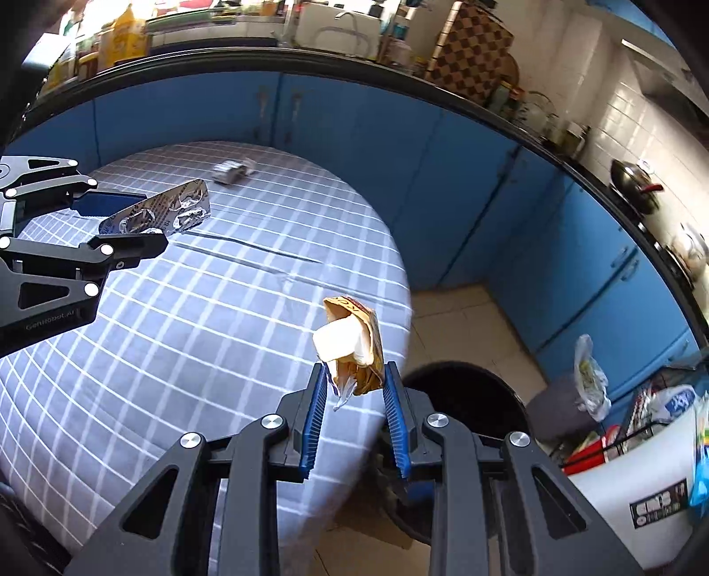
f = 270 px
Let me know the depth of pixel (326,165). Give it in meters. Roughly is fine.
0.55
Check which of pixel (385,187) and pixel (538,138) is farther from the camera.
pixel (538,138)
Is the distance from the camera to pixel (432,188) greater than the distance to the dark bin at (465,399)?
yep
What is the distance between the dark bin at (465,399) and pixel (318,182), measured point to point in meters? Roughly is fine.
0.37
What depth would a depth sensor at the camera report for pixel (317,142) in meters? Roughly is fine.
0.50
